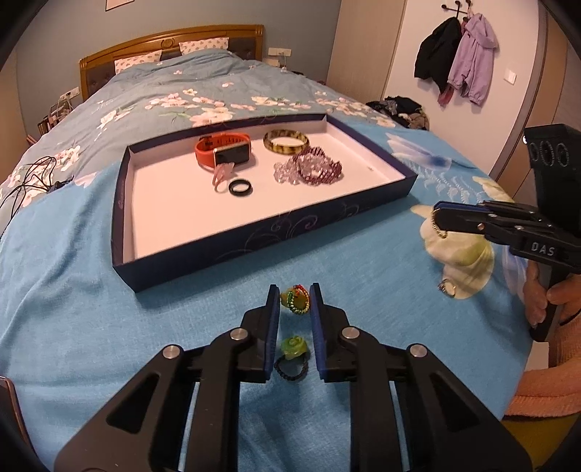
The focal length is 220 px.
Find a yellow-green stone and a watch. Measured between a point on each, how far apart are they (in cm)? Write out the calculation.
Yellow-green stone: pixel (297, 298), depth ~ 12.5 cm
Watch: pixel (223, 153), depth ~ 21.2 cm
Offset in the image plane ~ 14.1 cm
Depth offset = 21.2 - 12.5 = 8.7 cm
Straight-line distance = sqrt(offset in the image plane**2 + depth offset**2) = sqrt(14.1**2 + 8.7**2) = 16.6 cm
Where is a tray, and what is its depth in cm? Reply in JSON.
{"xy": [254, 240], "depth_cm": 15.4}
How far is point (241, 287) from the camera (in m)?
0.14
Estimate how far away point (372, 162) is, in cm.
27.8
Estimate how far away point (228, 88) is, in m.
0.84
